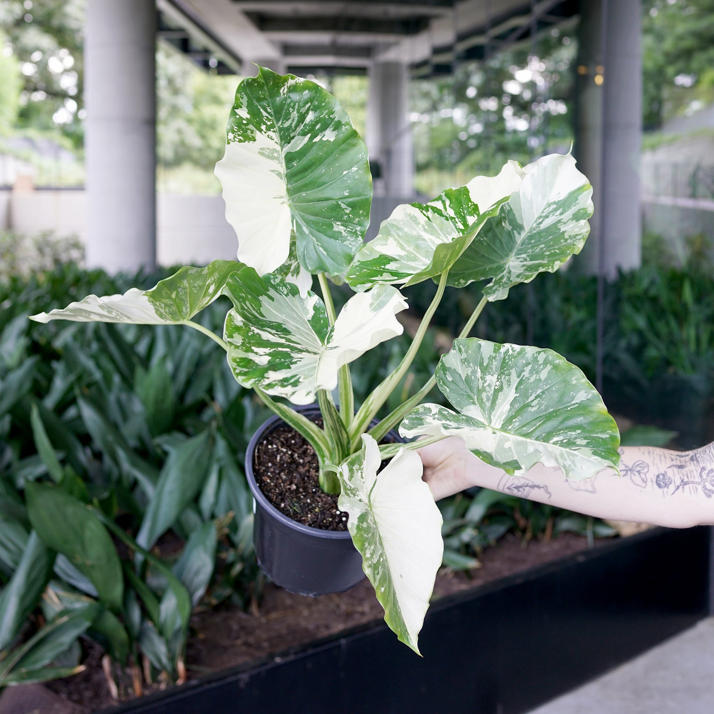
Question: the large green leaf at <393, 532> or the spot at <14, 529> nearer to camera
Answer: The large green leaf at <393, 532>.

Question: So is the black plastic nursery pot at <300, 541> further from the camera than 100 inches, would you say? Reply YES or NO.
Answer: NO

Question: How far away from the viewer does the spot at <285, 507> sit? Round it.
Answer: Roughly 123 centimetres from the viewpoint.

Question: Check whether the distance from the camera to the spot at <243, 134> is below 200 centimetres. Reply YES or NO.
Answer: YES

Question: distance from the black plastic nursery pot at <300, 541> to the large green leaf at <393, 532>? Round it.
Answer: 19 centimetres

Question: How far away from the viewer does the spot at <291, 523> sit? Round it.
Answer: Depth: 119 centimetres.

